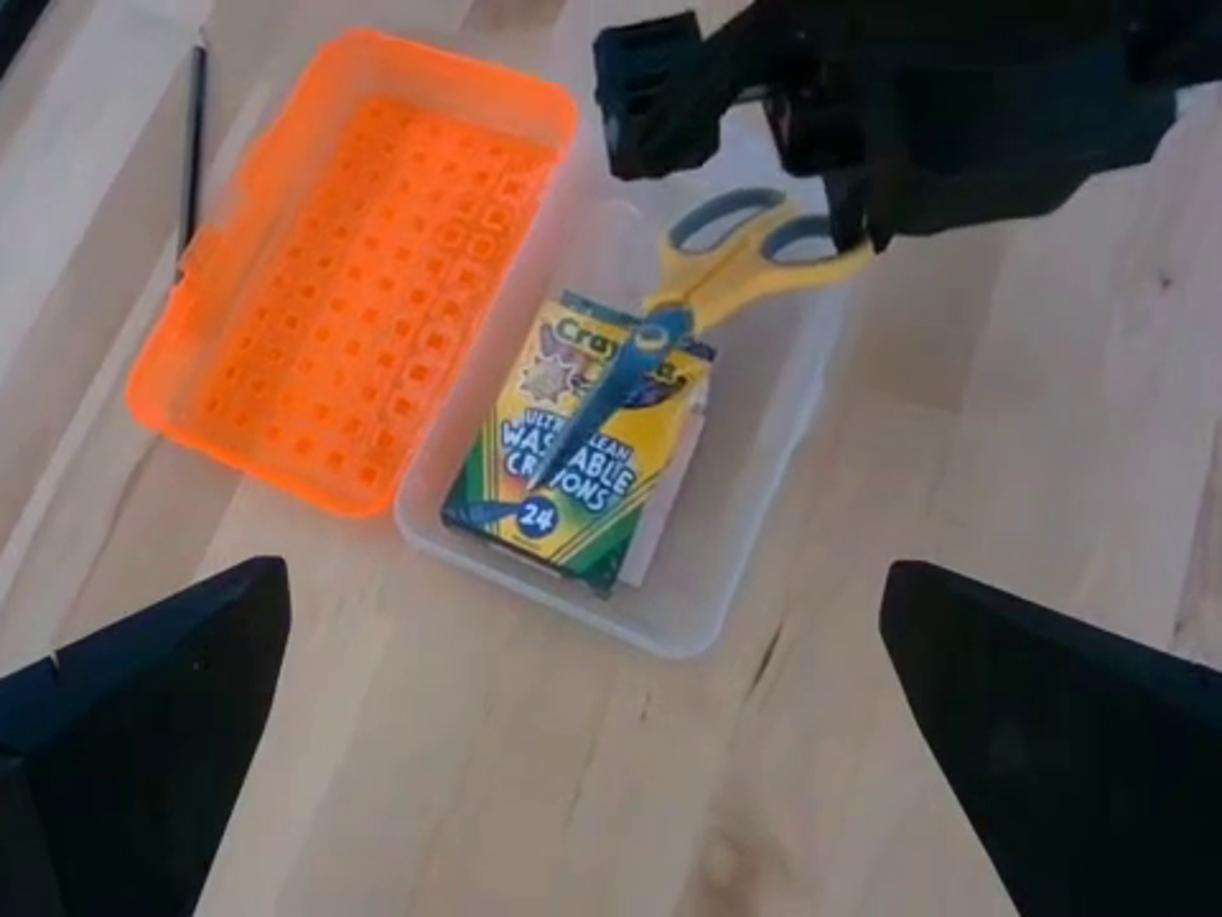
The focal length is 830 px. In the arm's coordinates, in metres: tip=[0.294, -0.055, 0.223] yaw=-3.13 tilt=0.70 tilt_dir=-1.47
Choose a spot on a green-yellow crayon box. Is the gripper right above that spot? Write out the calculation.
Green-yellow crayon box: at (576, 447)
Going straight down, the gripper lands at: (579, 712)
Gap right in the image: about 0.001 m
Gap up in the image: about 0.095 m
Image right, in the arm's axes = (cos(yaw), sin(yaw)) = (cos(-3.13), sin(-3.13)) = (-1.000, -0.012)
Image up, in the arm's axes = (-sin(yaw), cos(yaw)) = (0.012, -1.000)
Move = gap right * image right + gap up * image up = 0.001 * (-1.000, -0.012) + 0.095 * (0.012, -1.000) = (0.000, -0.095) m
New position = tip + move = (0.294, -0.055) + (0.000, -0.095) = (0.294, -0.150) m
Distance to move = sqrt(0.000^2 + (-0.095)^2) = 0.095 m
Lined up (within 0.02 m)? 0.095 >= 0.02, so no
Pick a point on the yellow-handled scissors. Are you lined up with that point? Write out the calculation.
Yellow-handled scissors: at (742, 250)
Going straight down, the gripper lands at: (579, 712)
Gap right in the image: about 0.068 m
Gap up in the image: about 0.171 m
Image right, in the arm's axes = (cos(yaw), sin(yaw)) = (cos(-3.13), sin(-3.13)) = (-1.000, -0.012)
Image up, in the arm's axes = (-sin(yaw), cos(yaw)) = (0.012, -1.000)
Move = gap right * image right + gap up * image up = 0.068 * (-1.000, -0.012) + 0.171 * (0.012, -1.000) = (-0.066, -0.172) m
New position = tip + move = (0.294, -0.055) + (-0.066, -0.172) = (0.228, -0.227) m
Distance to move = sqrt((-0.066)^2 + (-0.172)^2) = 0.184 m
Lined up (within 0.02 m)? 0.184 >= 0.02, so no
